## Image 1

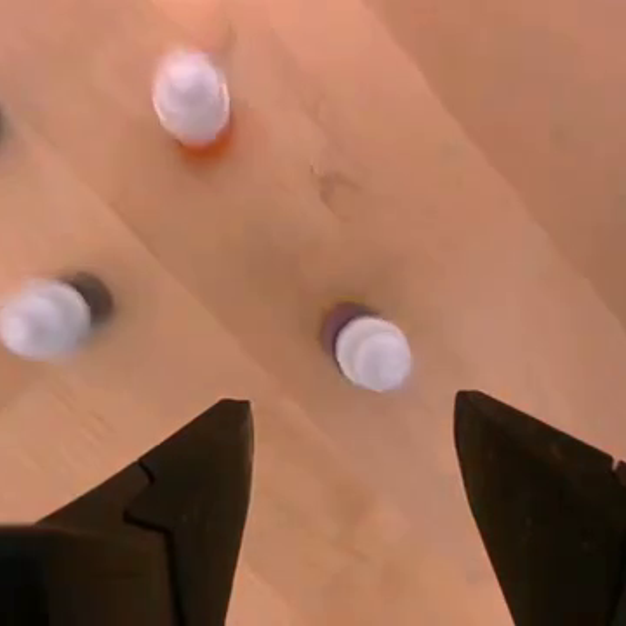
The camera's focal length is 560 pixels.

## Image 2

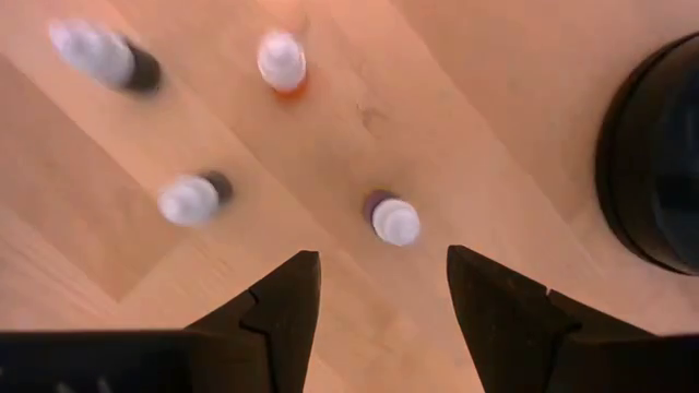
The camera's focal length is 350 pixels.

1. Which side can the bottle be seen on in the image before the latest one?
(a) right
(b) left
b
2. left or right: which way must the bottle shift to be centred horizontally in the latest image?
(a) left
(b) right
b
